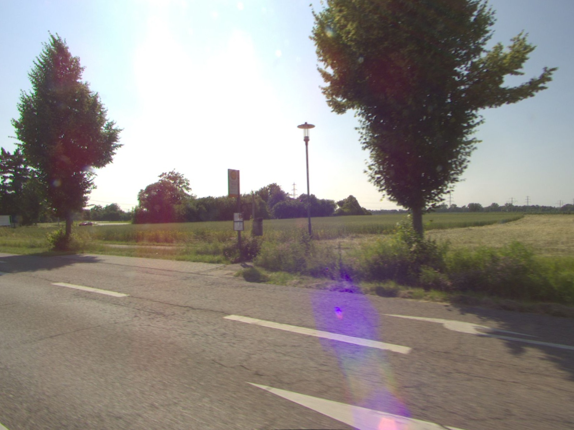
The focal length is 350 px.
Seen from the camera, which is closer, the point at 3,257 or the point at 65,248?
the point at 3,257

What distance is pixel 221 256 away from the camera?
527 inches

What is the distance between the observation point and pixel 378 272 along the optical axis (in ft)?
31.5

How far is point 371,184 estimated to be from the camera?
9.56 meters

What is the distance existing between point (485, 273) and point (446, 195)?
2.11 m

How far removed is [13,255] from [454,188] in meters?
18.9

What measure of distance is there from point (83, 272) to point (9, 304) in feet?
15.2

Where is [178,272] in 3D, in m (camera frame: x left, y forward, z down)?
(3.45, 11.49, 1.79)

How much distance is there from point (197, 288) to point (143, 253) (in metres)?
9.36

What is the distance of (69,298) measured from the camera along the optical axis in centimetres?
741

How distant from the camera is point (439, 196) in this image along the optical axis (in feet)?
30.1

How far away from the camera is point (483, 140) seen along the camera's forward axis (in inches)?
381

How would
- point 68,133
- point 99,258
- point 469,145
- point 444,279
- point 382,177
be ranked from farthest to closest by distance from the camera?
point 68,133 → point 99,258 → point 469,145 → point 382,177 → point 444,279

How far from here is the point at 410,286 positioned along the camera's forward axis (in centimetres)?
883

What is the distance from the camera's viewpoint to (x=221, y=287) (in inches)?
342

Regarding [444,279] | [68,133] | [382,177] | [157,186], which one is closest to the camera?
[444,279]

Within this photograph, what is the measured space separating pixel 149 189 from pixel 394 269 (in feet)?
226

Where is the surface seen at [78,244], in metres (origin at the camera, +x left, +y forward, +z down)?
(11.39, 19.99, 1.59)

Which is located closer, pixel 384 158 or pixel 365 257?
pixel 384 158

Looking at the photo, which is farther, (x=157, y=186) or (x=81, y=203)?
(x=157, y=186)

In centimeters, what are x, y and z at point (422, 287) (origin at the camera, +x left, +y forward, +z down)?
(-338, 857, 175)

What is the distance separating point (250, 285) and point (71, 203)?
16.2 metres

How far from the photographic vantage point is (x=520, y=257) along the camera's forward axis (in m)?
8.32
